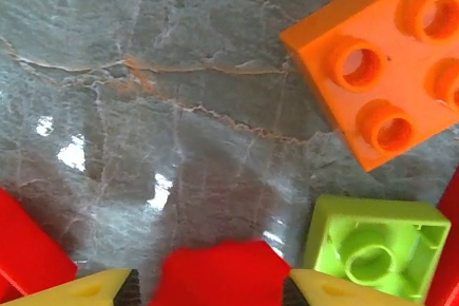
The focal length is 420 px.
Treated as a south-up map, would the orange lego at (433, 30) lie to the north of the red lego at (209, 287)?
no
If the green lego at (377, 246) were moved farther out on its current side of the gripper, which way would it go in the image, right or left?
right
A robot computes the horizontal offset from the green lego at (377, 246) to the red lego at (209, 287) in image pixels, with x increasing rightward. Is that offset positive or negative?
negative
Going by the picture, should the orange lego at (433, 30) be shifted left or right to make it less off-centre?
left
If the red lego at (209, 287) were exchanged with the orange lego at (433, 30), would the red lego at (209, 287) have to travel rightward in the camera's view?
yes
